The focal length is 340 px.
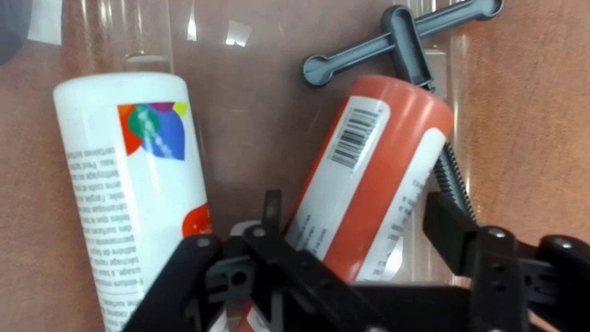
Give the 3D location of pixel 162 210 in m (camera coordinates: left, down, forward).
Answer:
(0.055, 0.018, 0.139)

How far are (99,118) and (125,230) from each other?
45mm

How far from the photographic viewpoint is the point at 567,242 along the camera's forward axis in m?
0.113

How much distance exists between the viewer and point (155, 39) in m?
0.170

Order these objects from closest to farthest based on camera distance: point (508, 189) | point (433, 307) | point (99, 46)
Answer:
point (433, 307) → point (99, 46) → point (508, 189)

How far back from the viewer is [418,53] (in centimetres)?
17.3

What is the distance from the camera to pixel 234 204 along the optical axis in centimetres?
18.3

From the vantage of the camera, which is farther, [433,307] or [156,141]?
[156,141]

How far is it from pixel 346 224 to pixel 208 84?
0.103 meters

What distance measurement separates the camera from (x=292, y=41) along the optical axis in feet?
0.602

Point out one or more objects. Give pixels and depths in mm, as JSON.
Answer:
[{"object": "ridged rod", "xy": [401, 41], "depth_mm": 170}, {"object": "coloured label", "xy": [134, 184], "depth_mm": 133}]

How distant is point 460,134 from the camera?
0.671 feet

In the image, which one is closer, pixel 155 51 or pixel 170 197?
pixel 170 197

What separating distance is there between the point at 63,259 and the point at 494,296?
181 mm

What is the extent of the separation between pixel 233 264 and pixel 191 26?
12.5 centimetres

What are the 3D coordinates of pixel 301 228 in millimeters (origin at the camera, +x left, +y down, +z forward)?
(-3, 26, 142)

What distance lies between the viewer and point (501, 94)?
206mm

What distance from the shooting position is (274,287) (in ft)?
0.328
